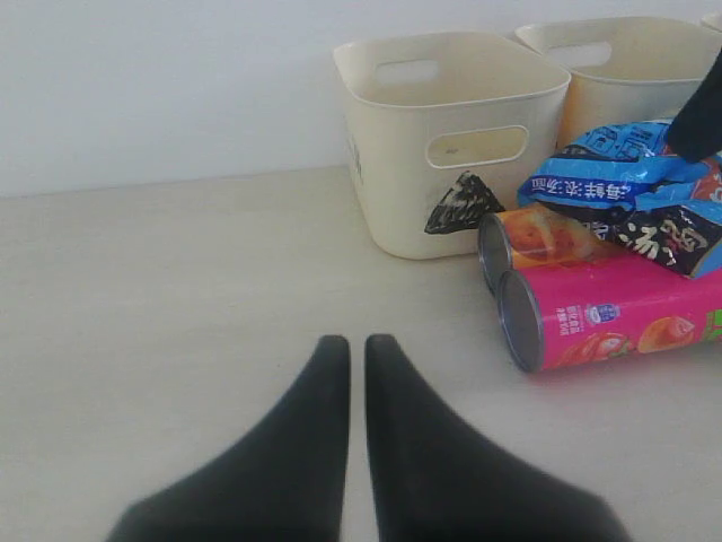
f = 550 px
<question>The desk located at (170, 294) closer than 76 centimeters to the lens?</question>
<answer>yes</answer>
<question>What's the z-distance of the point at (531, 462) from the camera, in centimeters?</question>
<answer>approx. 31.5 centimeters</answer>
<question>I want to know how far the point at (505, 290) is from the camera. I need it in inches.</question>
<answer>approx. 15.1 inches</answer>
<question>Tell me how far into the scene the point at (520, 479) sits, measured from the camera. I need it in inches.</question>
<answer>approx. 2.5 inches</answer>
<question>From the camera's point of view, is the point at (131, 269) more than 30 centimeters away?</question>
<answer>yes</answer>
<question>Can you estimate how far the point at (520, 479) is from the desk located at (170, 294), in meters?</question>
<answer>approx. 0.447 meters</answer>
